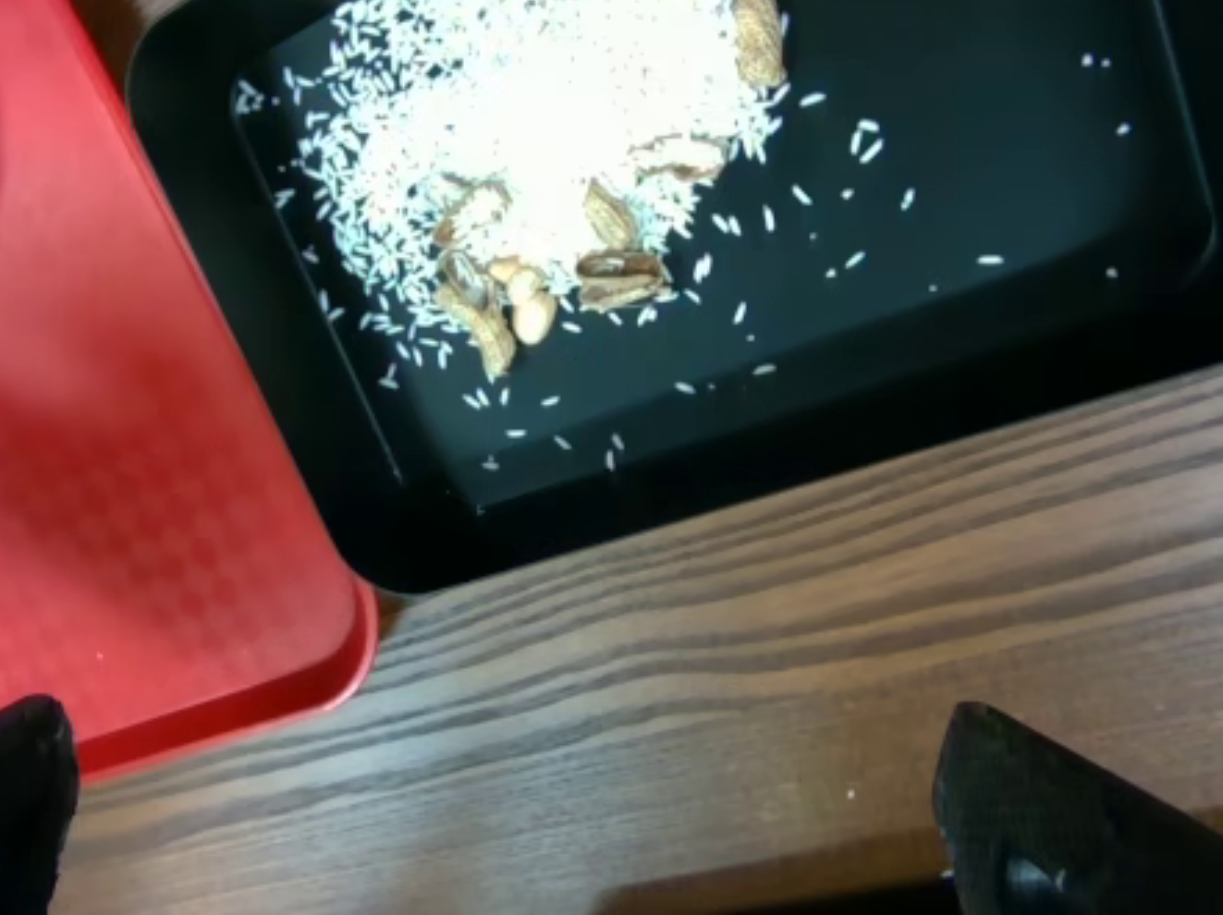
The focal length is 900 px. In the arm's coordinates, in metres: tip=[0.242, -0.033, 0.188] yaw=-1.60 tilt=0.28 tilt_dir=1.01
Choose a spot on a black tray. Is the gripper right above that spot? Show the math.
Black tray: at (1168, 231)
Going straight down, the gripper lands at: (660, 353)
Offset right in the picture ~ 0.130 m
Offset up in the picture ~ 0.041 m
Picture right, in the arm's axes = (cos(yaw), sin(yaw)) = (cos(-1.60), sin(-1.60)) = (-0.029, -1.000)
Picture up, in the arm's axes = (-sin(yaw), cos(yaw)) = (1.000, -0.029)
Move = offset right * picture right + offset up * picture up = 0.130 * (-0.029, -1.000) + 0.041 * (1.000, -0.029) = (0.037, -0.131) m
Target = tip + move = (0.242, -0.033) + (0.037, -0.131) = (0.279, -0.164) m
Distance to move = sqrt(0.037**2 + (-0.131)**2) = 0.136 m
Lined up (within 0.02 m)? 0.136 >= 0.02, so no
